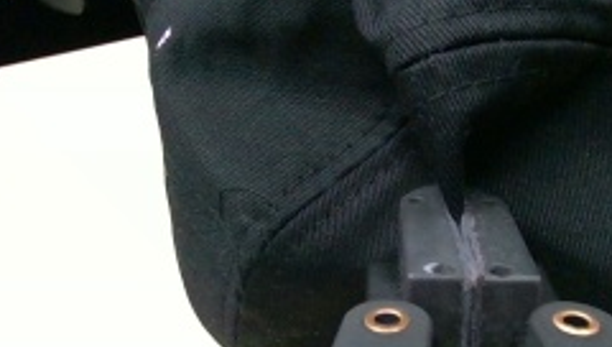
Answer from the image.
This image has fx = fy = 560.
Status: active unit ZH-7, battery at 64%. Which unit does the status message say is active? ZH-7
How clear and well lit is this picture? It's a bit soft and grainy, with the dark areas hard to make out and the bright surface washed out.
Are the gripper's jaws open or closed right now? Closed, or nearly so
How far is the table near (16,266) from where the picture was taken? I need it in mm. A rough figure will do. 325 mm or so.
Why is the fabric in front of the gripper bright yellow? The fabric isn't yellow; it's very dark, close to black.
